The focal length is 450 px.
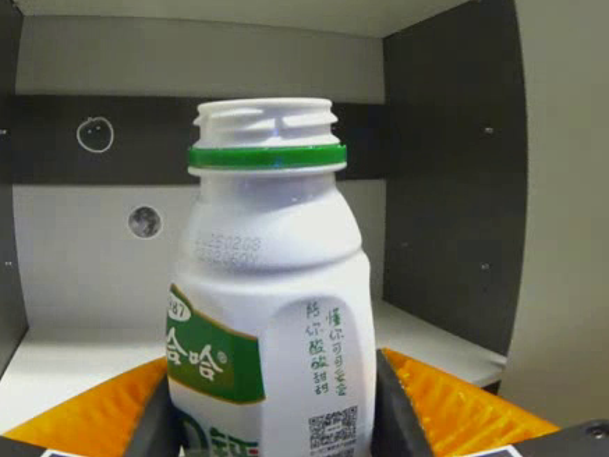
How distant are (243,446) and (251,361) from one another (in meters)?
0.03

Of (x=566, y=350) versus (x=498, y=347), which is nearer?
(x=566, y=350)

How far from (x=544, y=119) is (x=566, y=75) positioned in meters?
0.05

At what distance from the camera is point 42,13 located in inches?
15.48

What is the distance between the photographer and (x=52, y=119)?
1.409 feet

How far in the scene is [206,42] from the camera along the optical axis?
18.75 inches

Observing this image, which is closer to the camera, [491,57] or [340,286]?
[340,286]

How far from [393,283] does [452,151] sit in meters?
0.23

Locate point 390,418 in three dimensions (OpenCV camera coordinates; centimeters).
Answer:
(2.3, 5.9, 11.0)

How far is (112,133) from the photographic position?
0.46 m

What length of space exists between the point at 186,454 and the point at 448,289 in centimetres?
44.1

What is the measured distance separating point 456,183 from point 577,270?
19.1cm

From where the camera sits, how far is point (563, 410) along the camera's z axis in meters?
0.34

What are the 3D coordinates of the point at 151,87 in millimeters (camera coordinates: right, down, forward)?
(-176, -179, 463)

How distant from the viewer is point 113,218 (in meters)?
0.48

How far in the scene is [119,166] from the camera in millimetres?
468

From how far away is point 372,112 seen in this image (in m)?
0.57

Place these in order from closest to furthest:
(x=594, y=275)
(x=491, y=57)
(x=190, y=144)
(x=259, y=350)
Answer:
1. (x=259, y=350)
2. (x=594, y=275)
3. (x=491, y=57)
4. (x=190, y=144)

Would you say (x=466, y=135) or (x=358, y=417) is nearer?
(x=358, y=417)

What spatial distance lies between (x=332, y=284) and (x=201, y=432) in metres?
0.06

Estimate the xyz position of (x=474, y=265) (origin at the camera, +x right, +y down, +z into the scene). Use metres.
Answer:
(0.185, 0.052, 0.464)

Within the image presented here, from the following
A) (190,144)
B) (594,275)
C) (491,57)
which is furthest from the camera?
(190,144)

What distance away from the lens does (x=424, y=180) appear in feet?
1.75
